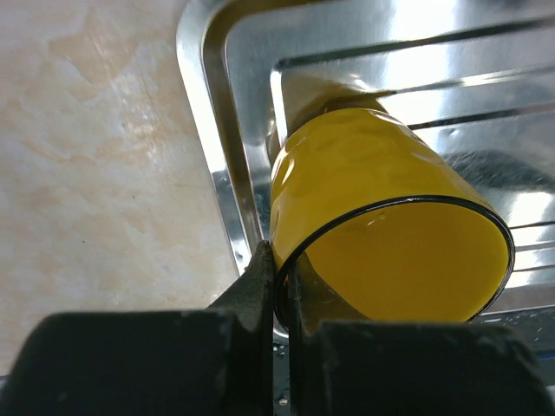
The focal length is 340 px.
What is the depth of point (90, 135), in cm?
18.5
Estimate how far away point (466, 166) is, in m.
0.205
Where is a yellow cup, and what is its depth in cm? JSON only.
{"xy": [392, 229], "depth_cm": 18.1}
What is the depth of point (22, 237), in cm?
22.1
